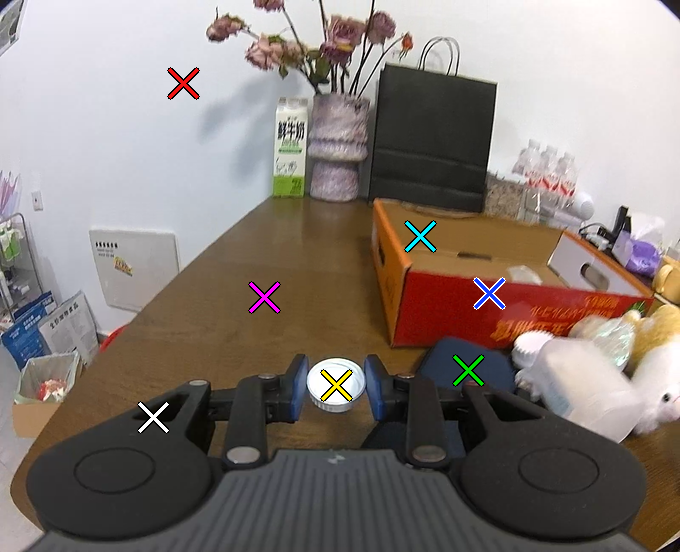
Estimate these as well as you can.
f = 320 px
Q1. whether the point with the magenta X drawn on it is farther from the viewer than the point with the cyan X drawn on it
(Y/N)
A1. N

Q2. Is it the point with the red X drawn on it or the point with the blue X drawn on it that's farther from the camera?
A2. The point with the red X drawn on it

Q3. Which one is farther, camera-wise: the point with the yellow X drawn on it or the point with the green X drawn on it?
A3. The point with the green X drawn on it

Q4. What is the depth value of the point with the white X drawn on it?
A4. 7.5 centimeters

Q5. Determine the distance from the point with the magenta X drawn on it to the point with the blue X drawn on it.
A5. 21.6 centimeters

